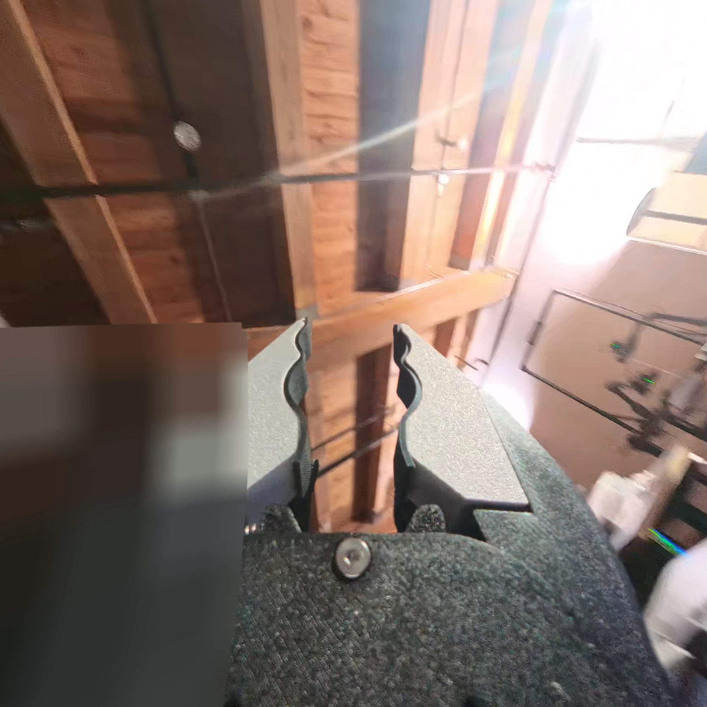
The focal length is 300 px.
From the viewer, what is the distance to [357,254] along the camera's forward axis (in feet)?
9.878

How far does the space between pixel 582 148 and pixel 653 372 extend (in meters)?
2.303

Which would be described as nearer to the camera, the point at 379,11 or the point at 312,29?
the point at 312,29

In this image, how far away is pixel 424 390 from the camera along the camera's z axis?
9.4 centimetres

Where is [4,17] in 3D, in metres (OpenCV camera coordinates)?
(-1.345, -1.296, 1.144)

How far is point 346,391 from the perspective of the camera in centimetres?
391.6

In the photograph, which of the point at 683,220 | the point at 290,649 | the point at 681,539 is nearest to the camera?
the point at 290,649

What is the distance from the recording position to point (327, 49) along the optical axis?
6.689 feet

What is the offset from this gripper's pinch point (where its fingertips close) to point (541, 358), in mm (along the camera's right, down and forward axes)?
(2237, 74, 3368)

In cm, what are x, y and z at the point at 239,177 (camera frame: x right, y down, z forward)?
(-80.9, -125.1, 210.6)

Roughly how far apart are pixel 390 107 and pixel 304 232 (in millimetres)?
1339

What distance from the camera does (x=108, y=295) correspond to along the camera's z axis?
1.775 m

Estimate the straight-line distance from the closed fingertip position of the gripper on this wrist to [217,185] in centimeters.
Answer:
172.7

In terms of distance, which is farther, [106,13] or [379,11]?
[379,11]

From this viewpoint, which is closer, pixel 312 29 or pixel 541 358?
pixel 312 29

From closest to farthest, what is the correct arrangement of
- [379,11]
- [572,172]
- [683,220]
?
[379,11], [683,220], [572,172]

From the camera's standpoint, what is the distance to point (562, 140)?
3.016 metres

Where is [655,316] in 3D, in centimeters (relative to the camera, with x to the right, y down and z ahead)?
(235.3, -28.6, 231.3)

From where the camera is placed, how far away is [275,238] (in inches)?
94.22

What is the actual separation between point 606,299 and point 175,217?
409.2 cm

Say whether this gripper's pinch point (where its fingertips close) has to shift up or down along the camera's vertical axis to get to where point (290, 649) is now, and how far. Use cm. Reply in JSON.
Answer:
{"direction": "down", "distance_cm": 5.5}

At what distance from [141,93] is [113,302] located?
117.4cm

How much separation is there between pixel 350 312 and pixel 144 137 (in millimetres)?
1832

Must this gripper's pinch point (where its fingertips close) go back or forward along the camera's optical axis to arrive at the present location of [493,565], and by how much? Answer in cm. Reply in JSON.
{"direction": "back", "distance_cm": 10.3}

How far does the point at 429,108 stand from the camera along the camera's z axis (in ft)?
7.811

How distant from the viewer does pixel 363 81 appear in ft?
7.428

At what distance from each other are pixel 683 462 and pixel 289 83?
106.58 inches
